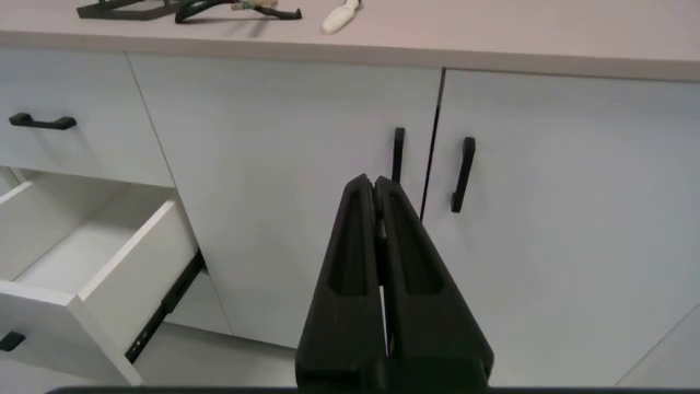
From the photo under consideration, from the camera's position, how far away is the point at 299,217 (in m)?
0.562

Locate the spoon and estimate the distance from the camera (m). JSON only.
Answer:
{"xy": [341, 16], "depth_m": 0.428}

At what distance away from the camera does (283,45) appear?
0.382 m

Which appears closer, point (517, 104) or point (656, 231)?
point (517, 104)

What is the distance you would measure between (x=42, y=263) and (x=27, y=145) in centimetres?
24.4

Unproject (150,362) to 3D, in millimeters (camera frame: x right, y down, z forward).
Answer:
(-486, 408, 882)

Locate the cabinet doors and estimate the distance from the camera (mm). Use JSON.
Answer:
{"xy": [426, 174], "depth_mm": 470}

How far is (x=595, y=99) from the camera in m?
0.372

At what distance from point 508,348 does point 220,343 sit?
2.221 feet

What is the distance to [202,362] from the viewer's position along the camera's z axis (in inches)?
34.67

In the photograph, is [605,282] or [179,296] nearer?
[605,282]

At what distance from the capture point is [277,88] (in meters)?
0.428

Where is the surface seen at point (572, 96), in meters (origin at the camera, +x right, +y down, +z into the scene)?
(0.240, -0.108, 0.375)

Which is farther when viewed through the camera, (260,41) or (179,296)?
(179,296)

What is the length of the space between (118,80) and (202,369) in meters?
0.703

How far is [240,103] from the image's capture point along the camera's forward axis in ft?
1.477

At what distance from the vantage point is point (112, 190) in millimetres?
831

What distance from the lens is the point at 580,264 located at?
20.61 inches

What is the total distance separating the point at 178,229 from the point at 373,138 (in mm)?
393
